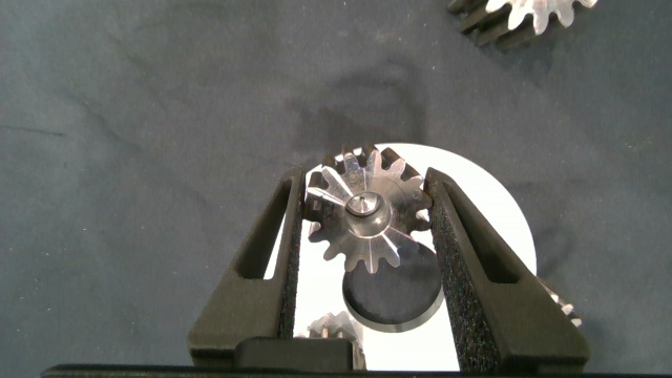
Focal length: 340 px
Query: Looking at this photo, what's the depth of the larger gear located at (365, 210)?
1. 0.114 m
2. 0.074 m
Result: 1
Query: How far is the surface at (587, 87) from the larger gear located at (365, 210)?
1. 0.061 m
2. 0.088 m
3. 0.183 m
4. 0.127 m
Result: 4
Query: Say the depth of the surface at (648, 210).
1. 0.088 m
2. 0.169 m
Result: 2
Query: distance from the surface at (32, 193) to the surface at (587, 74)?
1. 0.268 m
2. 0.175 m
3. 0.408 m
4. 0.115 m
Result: 1
